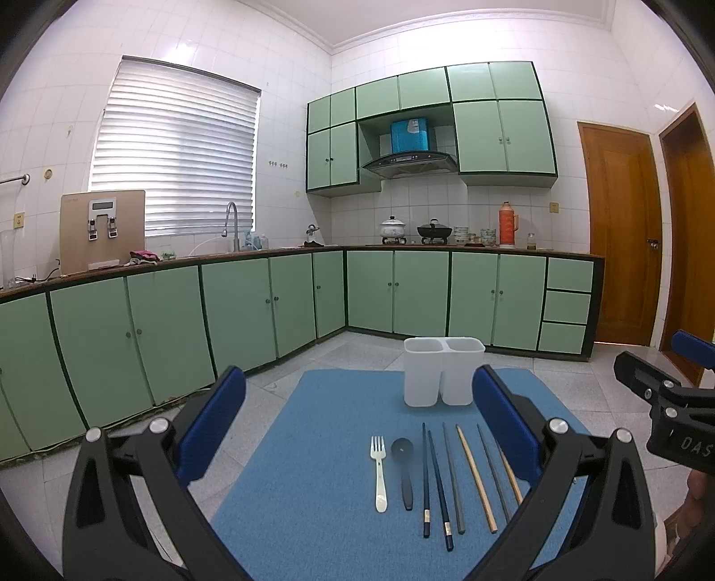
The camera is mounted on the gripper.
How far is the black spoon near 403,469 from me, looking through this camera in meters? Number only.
0.32

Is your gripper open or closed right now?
It is open.

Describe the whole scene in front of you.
You are in a white-tiled kitchen with pale green cabinets along the walls, a range hood above two pots, and a window with blinds. In front of you, a fork, a spoon and several chopsticks are laid out on a blue surface, with a white two-part container behind them. Two brown doors are on the right.

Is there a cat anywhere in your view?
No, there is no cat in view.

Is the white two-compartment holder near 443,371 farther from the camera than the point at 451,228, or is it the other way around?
point at 451,228

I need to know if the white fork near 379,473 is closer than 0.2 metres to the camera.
no

